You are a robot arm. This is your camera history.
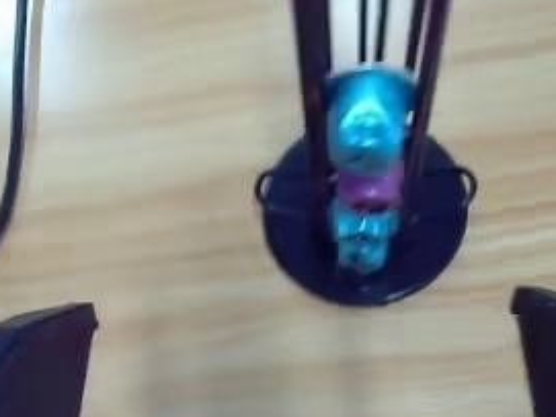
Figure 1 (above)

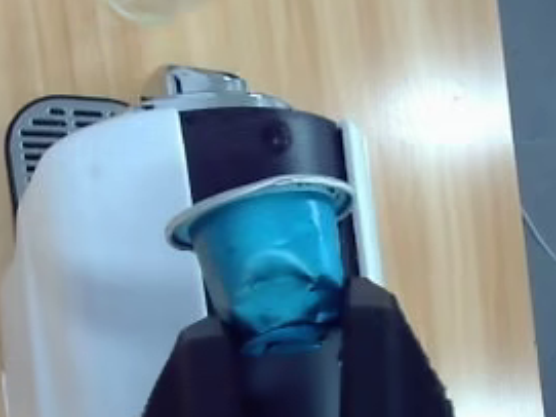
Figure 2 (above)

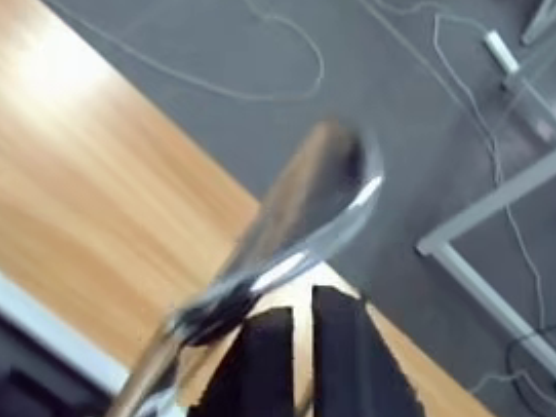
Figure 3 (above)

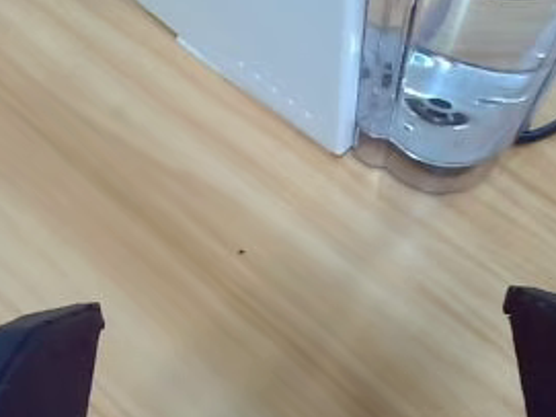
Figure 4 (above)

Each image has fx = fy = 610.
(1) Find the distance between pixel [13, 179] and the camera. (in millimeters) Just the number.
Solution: 345
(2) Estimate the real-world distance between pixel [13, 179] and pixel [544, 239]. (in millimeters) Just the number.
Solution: 283
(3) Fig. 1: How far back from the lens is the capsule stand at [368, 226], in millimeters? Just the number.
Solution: 261
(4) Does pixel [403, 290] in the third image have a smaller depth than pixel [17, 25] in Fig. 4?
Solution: No.
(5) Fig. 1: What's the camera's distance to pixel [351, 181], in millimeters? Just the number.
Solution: 229
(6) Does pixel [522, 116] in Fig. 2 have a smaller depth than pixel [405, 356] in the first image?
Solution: No.
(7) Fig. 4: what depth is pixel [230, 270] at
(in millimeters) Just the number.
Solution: 311
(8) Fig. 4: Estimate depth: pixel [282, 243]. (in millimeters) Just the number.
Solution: 317
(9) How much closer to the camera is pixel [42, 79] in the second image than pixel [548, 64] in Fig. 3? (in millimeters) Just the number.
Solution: 2737
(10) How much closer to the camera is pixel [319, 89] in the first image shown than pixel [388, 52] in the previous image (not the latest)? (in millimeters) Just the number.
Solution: 2199
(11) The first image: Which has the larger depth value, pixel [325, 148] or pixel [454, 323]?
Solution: pixel [454, 323]
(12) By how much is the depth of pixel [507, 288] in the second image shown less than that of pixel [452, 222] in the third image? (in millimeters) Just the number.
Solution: 1306
